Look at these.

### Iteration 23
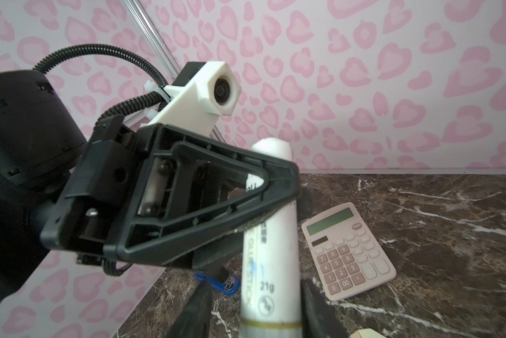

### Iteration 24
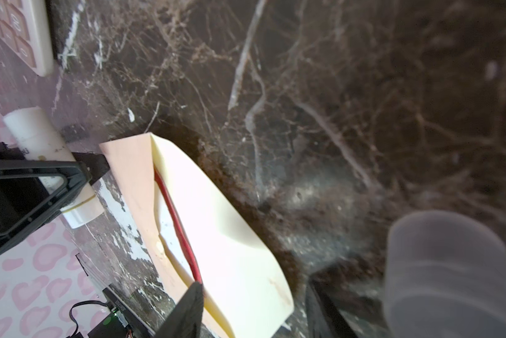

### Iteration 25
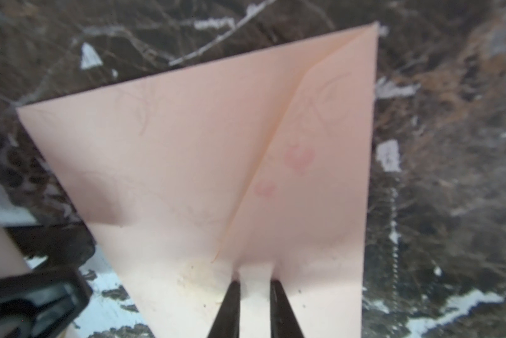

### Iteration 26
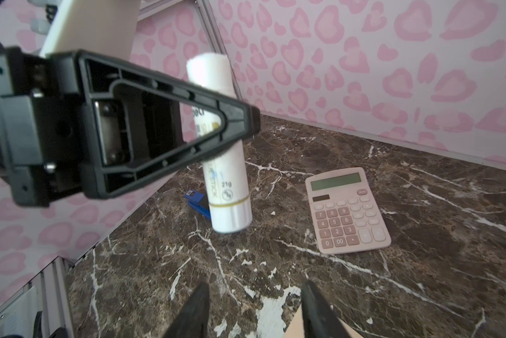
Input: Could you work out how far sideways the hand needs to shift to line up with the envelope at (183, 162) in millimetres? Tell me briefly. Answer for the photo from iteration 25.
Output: 23 mm to the left, more or less.

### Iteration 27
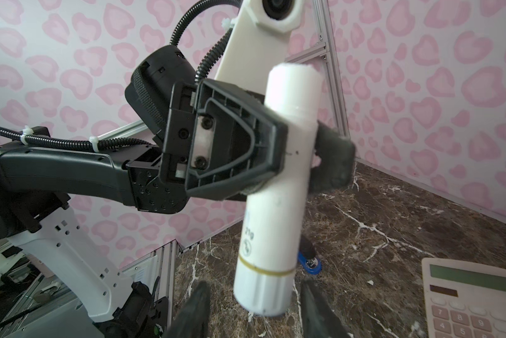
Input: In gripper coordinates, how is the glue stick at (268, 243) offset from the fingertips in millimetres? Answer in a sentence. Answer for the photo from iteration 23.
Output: Move the gripper 7 mm to the right, 17 mm up and 2 mm forward.
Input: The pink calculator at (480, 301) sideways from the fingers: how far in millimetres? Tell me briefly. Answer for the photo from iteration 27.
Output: 339 mm to the right.
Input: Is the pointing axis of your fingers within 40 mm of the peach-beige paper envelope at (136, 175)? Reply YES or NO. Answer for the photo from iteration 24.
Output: NO.
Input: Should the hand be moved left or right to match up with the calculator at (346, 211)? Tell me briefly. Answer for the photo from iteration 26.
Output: Right!
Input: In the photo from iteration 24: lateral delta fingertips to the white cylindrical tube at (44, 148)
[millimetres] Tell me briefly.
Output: Something like 155 mm to the left.
